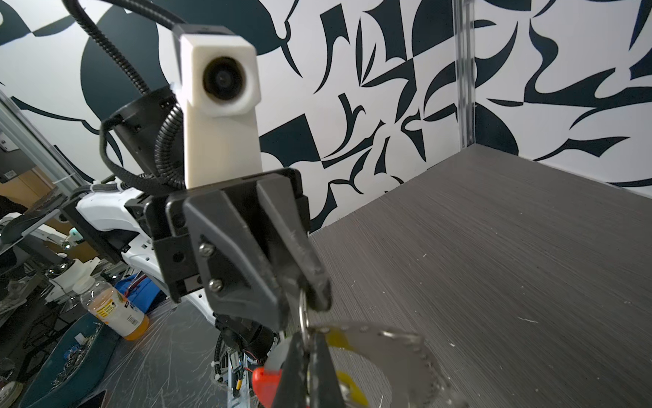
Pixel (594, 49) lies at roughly 503 mm from the camera.
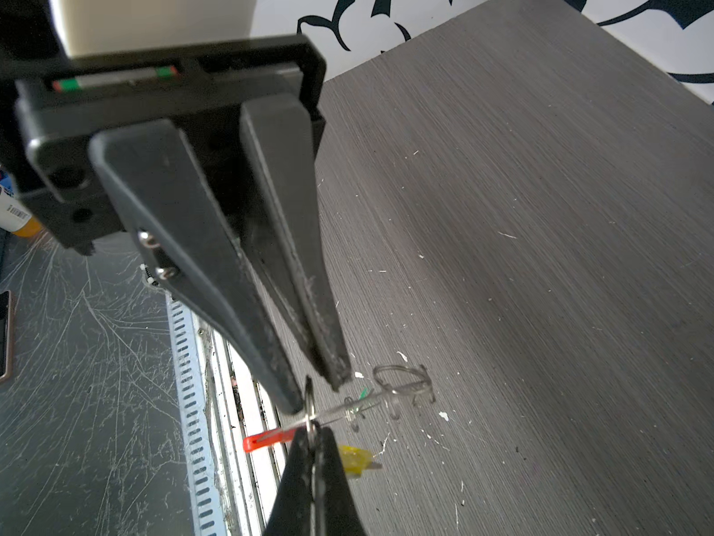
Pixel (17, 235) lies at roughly 502 mm from the camera.
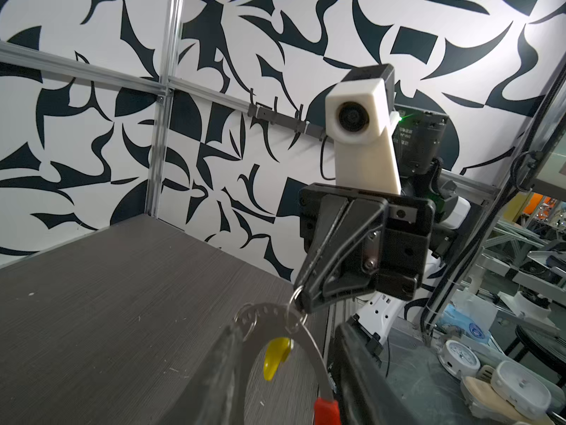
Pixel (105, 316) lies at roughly 494 mm from the camera.
